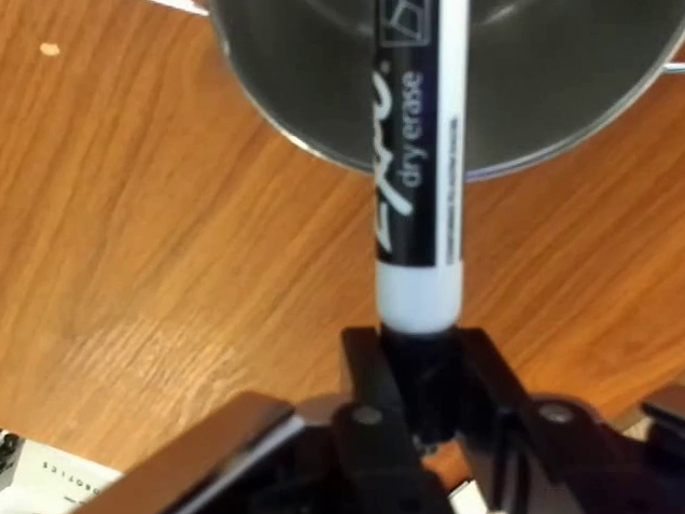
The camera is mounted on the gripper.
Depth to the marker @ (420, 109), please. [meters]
about 0.144 meters

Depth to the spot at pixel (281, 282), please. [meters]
about 0.300 meters

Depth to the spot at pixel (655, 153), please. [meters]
about 0.265 meters

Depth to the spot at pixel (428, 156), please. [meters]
about 0.147 meters

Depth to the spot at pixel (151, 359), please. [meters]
about 0.326 meters

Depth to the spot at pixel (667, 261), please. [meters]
about 0.292 meters

